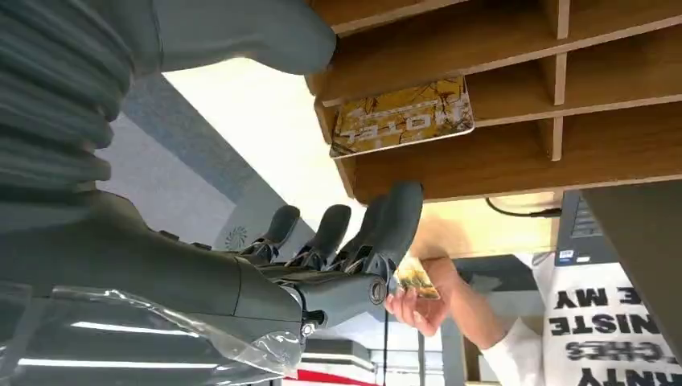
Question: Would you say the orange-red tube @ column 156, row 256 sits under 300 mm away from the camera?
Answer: This image doesn't seem to have an orange-red tube in it.

